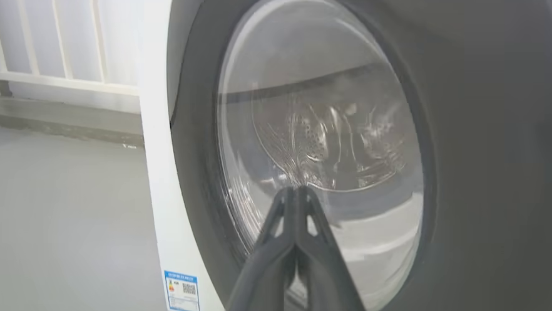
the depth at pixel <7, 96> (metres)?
1.56 m
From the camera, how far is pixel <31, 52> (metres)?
1.30 m
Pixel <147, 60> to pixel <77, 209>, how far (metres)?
0.76 m
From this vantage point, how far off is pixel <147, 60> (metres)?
0.44 m
